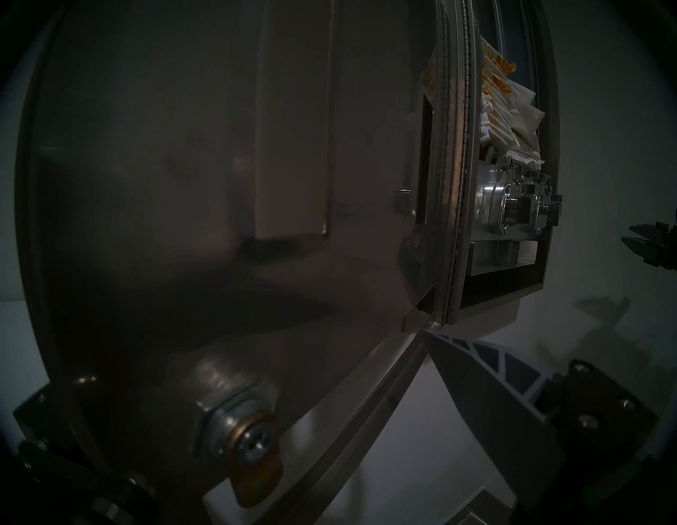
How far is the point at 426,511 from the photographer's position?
1.791ft

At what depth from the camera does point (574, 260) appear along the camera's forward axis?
57.7cm

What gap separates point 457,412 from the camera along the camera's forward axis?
46.5 cm

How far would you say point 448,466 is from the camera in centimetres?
52.3

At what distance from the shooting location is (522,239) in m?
0.376

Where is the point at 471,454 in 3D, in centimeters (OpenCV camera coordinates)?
(35.2, 50.1, 58.9)

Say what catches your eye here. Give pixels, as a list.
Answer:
- lock [252, 443]

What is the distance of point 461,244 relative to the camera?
0.876 feet

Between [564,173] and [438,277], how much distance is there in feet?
2.039

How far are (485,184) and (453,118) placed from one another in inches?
3.95

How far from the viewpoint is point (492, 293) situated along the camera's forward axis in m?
0.337

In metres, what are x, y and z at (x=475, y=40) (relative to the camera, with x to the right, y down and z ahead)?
(0.145, -0.235, 0.221)

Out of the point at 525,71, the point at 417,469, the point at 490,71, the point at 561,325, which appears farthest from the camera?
the point at 561,325

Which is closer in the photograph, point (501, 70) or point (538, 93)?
point (501, 70)

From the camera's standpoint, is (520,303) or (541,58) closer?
(541,58)

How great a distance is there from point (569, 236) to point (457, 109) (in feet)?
1.966

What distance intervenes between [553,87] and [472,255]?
371 millimetres

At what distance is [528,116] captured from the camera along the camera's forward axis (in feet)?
0.970
